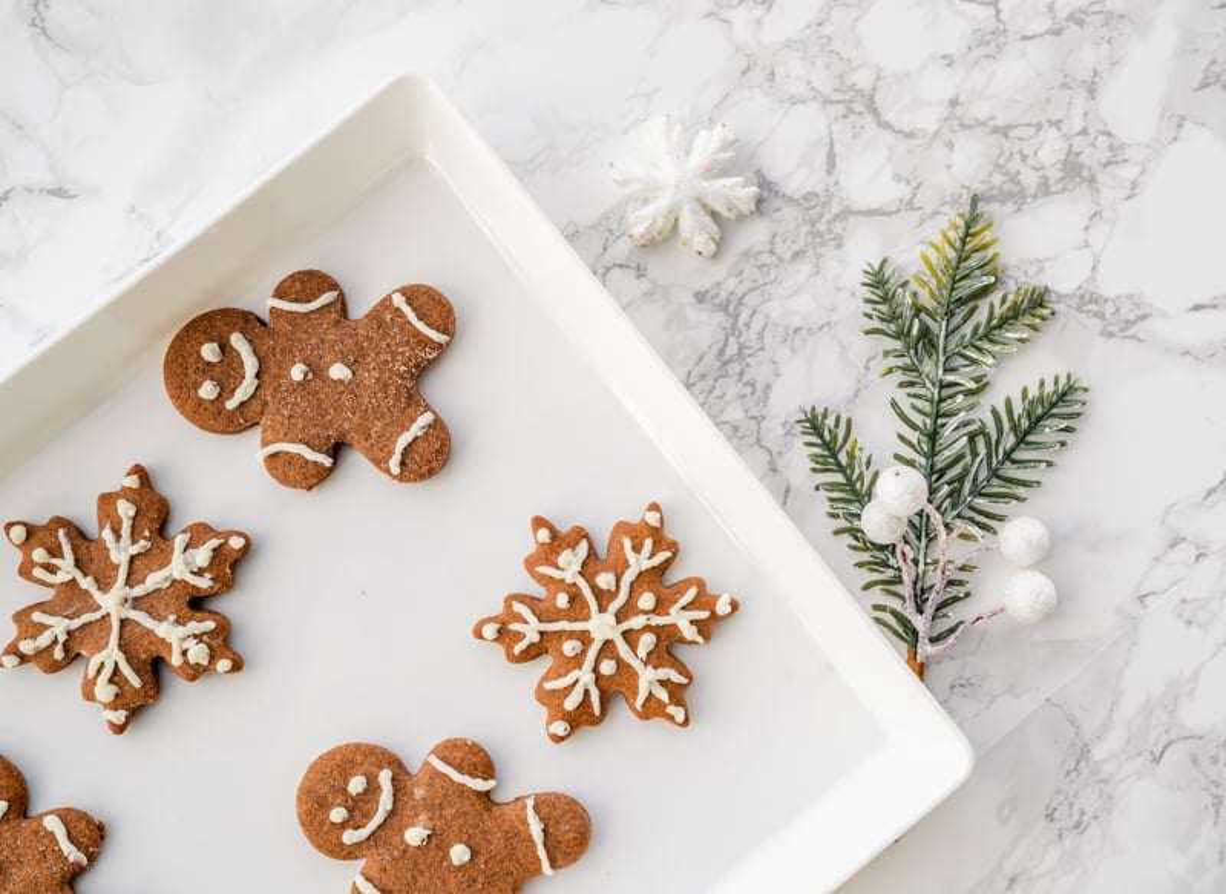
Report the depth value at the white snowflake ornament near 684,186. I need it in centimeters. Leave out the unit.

55.3

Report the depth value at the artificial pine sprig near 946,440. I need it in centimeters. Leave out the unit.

55.1

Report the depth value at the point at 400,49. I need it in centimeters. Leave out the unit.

57.9

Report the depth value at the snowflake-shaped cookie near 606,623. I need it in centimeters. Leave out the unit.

54.0

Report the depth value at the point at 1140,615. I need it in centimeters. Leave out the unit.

55.8

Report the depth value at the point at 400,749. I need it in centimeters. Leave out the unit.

54.5

